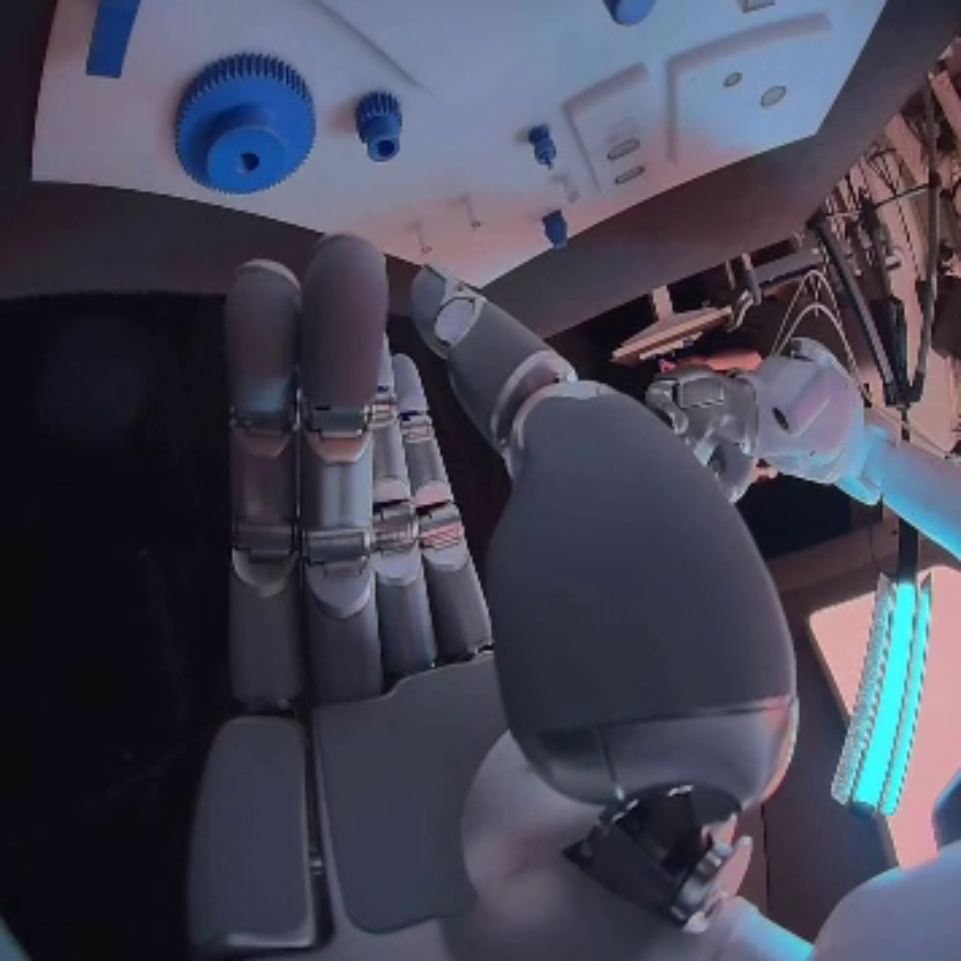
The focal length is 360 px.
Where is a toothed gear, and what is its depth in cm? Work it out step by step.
Location: (379, 122)
Edge pixels: (379, 93), (379, 160)
Size in the image = 160 - 93 = 67 px
True size: about 2.6 cm
Distance from the camera = focal length * true size / size in the image = 360 * 2.6 / 67 = 14.0 cm
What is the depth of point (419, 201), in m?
0.22
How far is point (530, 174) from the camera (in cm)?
22.9
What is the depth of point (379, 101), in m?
0.13
